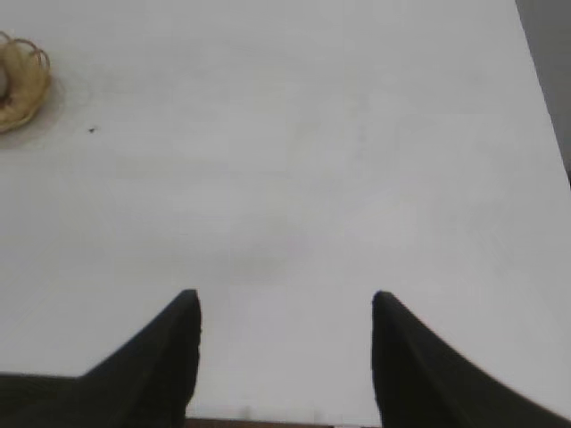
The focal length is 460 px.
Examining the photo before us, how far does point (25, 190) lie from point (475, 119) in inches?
16.25

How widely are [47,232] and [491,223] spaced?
36.4 centimetres

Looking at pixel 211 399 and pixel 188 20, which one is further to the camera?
pixel 188 20

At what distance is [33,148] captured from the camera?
1.297 ft

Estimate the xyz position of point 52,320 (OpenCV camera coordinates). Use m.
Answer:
(-0.167, 0.082, 0.328)

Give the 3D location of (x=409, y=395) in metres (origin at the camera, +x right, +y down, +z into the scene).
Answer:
(0.024, 0.038, 0.091)

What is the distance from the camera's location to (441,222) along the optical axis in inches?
15.50

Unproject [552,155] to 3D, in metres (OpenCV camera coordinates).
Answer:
(0.251, -0.047, 0.439)

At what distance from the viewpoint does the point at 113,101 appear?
1.400 ft

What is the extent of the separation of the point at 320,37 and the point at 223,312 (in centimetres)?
31.3

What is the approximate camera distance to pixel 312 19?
19.88 inches

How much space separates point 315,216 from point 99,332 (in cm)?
18.6

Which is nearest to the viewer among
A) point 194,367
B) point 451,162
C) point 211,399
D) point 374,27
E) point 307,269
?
point 194,367

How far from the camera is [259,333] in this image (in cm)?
33.5

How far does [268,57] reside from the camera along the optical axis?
47.1cm

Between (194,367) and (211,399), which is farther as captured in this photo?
(211,399)

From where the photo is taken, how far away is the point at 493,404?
0.237 feet

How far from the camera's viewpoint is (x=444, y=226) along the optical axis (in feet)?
1.288

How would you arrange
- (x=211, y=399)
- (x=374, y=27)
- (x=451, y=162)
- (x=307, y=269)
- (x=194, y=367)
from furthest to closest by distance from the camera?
(x=374, y=27), (x=451, y=162), (x=307, y=269), (x=211, y=399), (x=194, y=367)

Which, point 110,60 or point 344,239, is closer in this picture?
point 344,239

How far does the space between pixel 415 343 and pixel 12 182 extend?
0.384m

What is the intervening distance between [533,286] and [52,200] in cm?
39.4

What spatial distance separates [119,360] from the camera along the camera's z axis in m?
0.085
